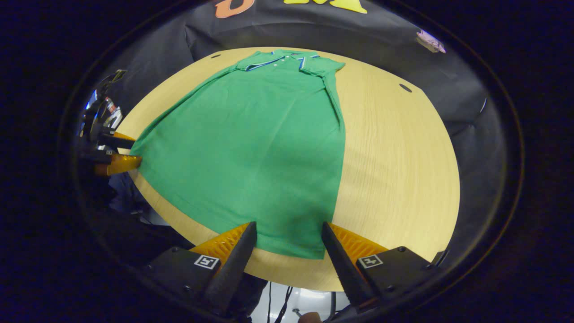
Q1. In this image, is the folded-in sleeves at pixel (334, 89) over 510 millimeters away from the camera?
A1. No.

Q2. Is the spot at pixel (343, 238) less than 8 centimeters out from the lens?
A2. No.

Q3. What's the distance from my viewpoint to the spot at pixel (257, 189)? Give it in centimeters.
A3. About 15.5 centimeters.

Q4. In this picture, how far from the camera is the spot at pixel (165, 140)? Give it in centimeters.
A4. About 18.6 centimeters.

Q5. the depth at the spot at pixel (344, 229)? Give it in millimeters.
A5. About 117 millimeters.

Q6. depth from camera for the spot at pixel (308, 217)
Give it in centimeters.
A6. About 14.1 centimeters.

